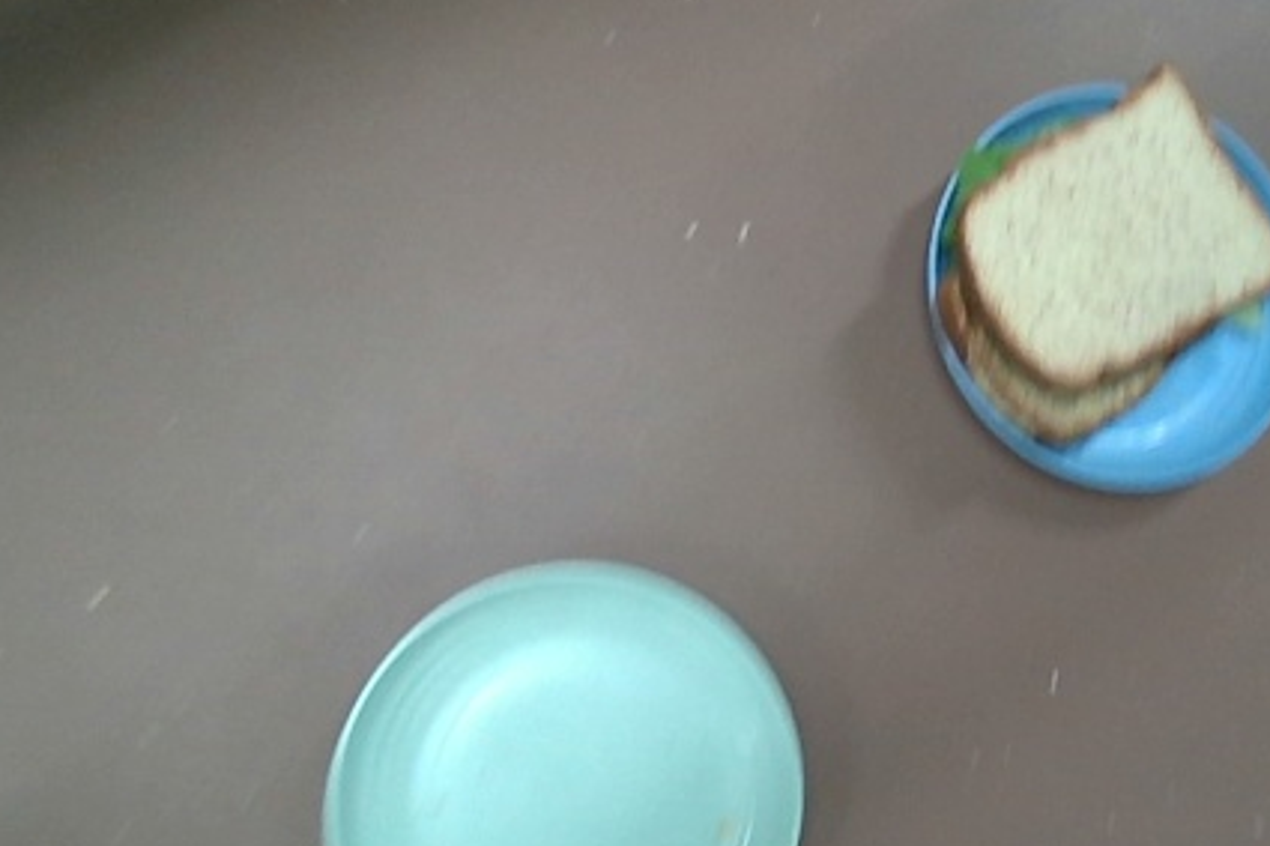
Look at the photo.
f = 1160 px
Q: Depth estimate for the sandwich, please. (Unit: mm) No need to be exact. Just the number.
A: 528
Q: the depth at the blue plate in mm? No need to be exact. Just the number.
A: 577
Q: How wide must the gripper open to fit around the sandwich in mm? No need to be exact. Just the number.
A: 151
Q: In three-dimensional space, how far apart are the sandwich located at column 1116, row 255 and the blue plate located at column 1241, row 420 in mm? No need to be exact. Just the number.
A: 118
